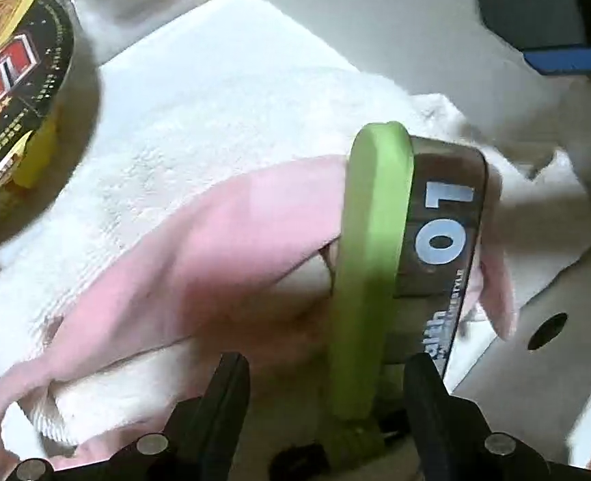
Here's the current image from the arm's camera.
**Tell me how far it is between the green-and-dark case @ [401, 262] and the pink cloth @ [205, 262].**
69 mm

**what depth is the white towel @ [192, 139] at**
158 mm

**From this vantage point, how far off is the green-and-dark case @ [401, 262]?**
129 mm

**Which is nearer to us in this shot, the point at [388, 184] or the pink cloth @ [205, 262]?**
the point at [388, 184]

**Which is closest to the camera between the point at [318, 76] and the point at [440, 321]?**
the point at [440, 321]

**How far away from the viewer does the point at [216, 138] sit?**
160 mm

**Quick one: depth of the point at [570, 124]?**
157 mm

